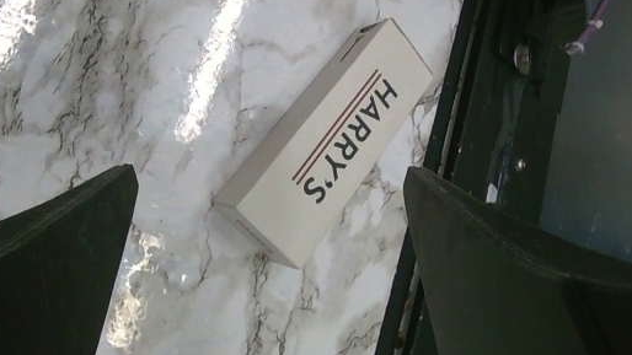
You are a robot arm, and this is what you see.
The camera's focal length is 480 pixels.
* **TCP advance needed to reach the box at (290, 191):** 0.06 metres.
